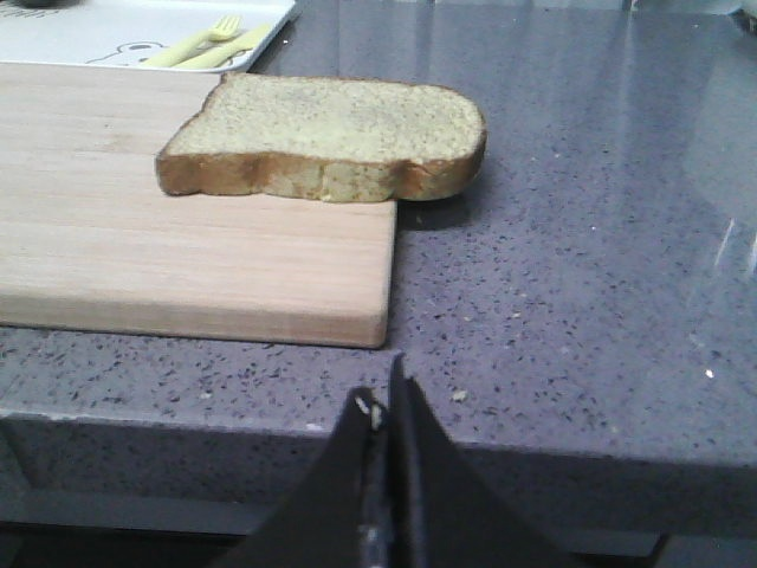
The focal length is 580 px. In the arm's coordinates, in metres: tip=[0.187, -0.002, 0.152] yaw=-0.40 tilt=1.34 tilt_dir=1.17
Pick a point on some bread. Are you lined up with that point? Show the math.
Bread: pixel (329, 139)
Spot straight below the gripper: (389, 557)
Gap right in the image ≈ -0.024 m
Gap up in the image ≈ 0.179 m
Image right, in the arm's axes = (cos(yaw), sin(yaw)) = (cos(-0.40), sin(-0.40)) = (0.921, -0.389)
Image up, in the arm's axes = (-sin(yaw), cos(yaw)) = (0.389, 0.921)
Move = gap right × image right + gap up × image up = -0.024 × (0.921, -0.389) + 0.179 × (0.389, 0.921) = (0.048, 0.174) m
Target = tip + move = (0.187, -0.002) + (0.048, 0.174) = (0.235, 0.172) m
Distance to move = √(0.048² + 0.174²) = 0.180 m
Lined up (within 0.02 m)? 0.180 ≥ 0.02, so no
